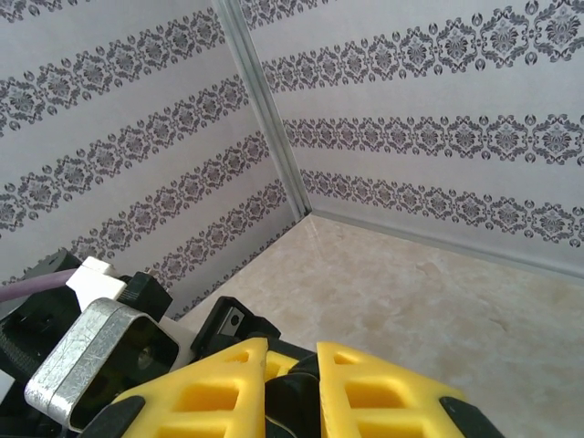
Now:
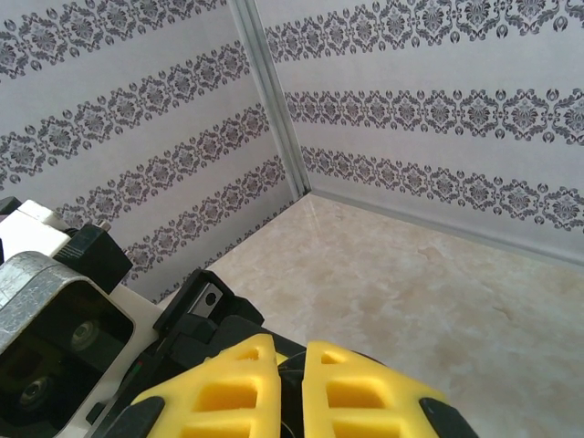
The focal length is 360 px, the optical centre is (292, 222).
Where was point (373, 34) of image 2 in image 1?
[363, 67]
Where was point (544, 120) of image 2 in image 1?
[525, 143]
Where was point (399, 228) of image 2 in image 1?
[397, 245]
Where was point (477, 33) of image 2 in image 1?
[458, 66]
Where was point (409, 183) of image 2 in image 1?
[405, 202]
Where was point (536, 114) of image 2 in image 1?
[517, 137]
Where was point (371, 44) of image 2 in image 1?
[362, 76]
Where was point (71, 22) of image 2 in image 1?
[83, 69]
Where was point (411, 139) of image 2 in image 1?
[404, 161]
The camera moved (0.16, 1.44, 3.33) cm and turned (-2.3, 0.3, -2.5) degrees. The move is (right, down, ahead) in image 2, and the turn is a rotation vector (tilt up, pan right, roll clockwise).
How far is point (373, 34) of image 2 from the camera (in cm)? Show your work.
Same point in image 1: (363, 67)
Lens distortion: small
With the camera's turn undone = (363, 67) rotated by (2.3, -0.3, 2.5) degrees = (369, 53)
Parallax in y = 53 - 34 = 19 px
Pixels from centre = 53 - 222 = -169 px
Depth = (focal length · move down - pixels from centre · move ahead) / parallax = (360 · 1.44 - (-169) · 3.33) / 19 = (518.4 - (-562.77)) / 19 = 1081.17 / 19 = 56.9 cm
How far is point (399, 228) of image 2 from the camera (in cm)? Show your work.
Same point in image 1: (397, 245)
Lens distortion: small
With the camera's turn undone = (397, 245) rotated by (2.3, -0.3, 2.5) degrees = (394, 235)
Parallax in y = 235 - 228 = 7 px, too small to triangulate
Depth by eye ≈ 67.8 cm
